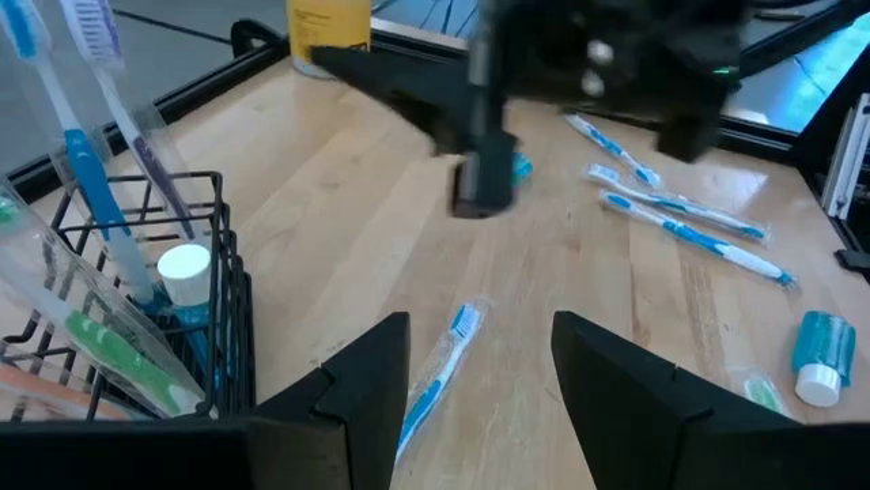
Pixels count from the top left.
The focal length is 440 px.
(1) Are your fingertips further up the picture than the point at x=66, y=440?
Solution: yes
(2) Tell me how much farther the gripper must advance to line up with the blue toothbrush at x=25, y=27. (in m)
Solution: 0.101 m
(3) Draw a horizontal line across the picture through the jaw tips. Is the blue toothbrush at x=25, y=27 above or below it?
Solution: above
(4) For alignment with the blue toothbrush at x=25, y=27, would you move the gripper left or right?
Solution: left
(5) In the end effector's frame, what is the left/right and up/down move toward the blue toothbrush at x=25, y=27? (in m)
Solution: left 0.179 m, up 0.079 m
